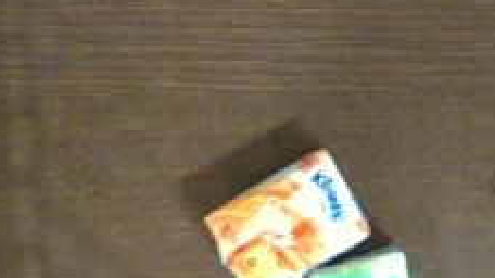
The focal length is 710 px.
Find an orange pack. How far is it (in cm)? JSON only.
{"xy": [289, 222], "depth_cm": 37.3}
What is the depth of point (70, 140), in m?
0.392
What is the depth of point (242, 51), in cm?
39.4
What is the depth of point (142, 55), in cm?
39.2
